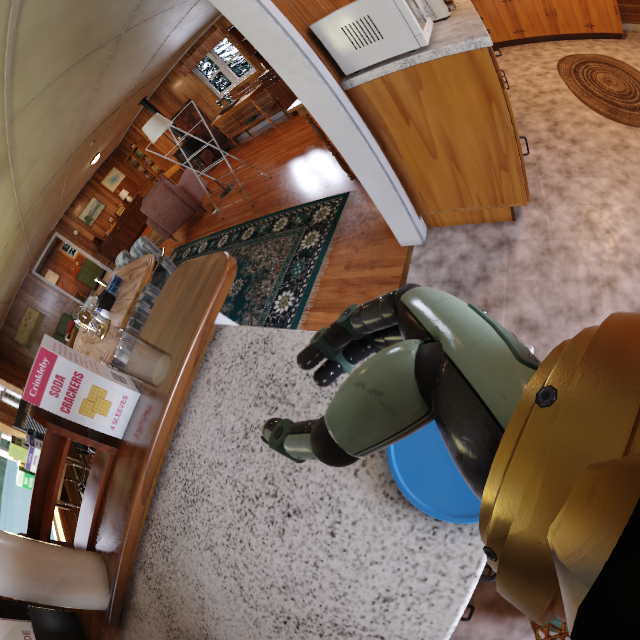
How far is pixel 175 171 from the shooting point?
20.696 ft

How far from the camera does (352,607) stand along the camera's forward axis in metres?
0.198

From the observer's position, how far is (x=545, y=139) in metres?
1.337

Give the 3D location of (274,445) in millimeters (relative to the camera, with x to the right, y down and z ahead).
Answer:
(-18, 48, 111)

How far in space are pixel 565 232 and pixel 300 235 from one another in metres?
1.762

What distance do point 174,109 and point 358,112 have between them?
6342 mm

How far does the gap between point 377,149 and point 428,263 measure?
0.620 m

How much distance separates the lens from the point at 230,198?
3.747 m

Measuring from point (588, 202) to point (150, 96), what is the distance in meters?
7.512

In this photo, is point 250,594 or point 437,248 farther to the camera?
point 437,248

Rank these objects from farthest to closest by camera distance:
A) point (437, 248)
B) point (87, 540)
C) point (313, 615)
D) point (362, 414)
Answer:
1. point (437, 248)
2. point (87, 540)
3. point (313, 615)
4. point (362, 414)

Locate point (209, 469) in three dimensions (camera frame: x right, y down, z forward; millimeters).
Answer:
(-158, 214, 387)

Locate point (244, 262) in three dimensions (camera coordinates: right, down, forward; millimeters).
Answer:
(-649, -494, 2564)

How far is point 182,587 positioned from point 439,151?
5.081ft

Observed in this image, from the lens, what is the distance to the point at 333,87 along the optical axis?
909mm

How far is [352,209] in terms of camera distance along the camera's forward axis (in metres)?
2.053

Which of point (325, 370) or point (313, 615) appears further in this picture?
point (313, 615)

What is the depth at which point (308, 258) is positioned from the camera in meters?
2.052

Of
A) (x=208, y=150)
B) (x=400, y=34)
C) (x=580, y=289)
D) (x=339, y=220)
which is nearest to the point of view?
(x=400, y=34)

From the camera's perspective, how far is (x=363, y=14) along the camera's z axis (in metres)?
0.676

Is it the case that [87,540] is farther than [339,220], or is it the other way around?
[339,220]

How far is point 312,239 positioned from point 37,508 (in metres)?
2.097

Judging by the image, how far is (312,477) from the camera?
0.297 meters
